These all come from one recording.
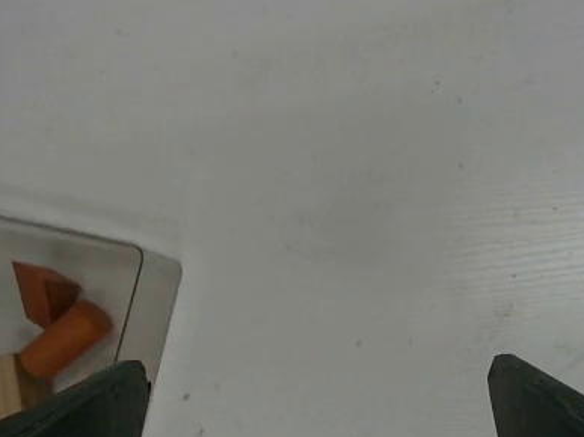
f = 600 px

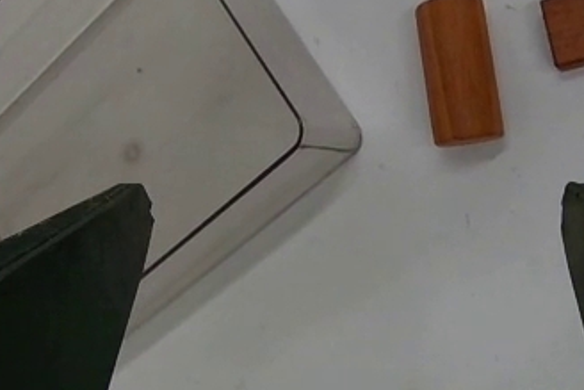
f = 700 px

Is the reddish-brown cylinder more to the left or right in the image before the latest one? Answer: Left.
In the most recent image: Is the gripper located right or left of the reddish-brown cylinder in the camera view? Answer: Left.
